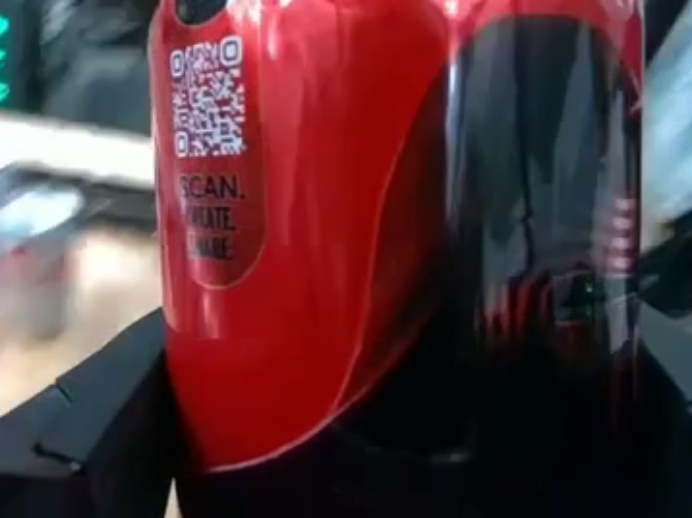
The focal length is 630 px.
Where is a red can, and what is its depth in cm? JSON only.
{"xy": [395, 45], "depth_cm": 6.6}
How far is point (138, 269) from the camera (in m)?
0.646
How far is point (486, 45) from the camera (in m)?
0.065
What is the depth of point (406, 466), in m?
0.070
